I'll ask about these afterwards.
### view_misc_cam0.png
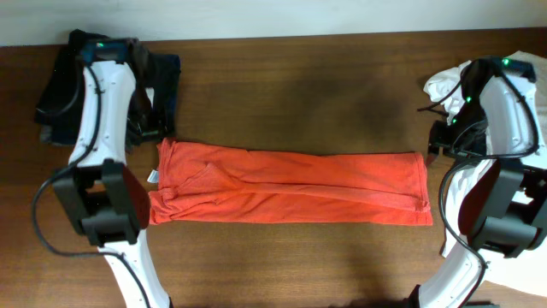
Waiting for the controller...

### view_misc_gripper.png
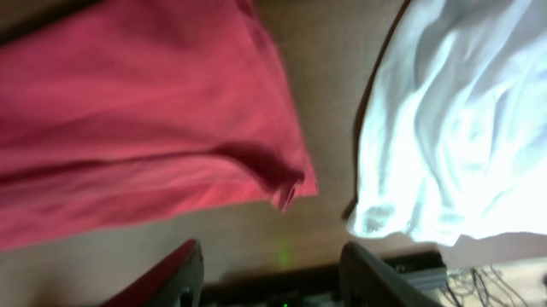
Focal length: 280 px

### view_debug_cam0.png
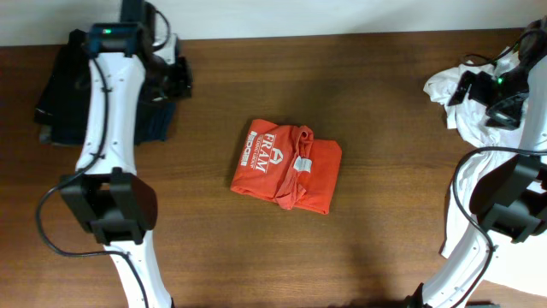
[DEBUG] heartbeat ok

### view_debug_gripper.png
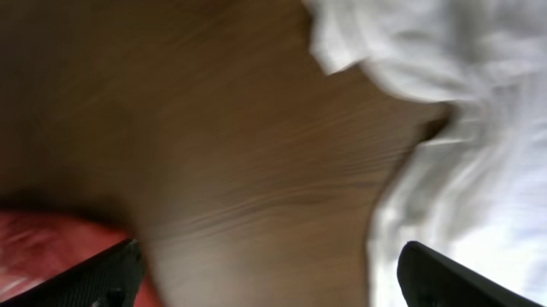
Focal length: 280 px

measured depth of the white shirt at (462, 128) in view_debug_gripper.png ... 19.6 cm
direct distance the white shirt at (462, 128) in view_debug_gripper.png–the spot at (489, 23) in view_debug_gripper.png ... 6.8 cm
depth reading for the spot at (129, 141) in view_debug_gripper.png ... 28.5 cm
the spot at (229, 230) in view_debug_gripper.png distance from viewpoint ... 29.7 cm
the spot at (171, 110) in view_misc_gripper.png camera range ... 17.9 cm
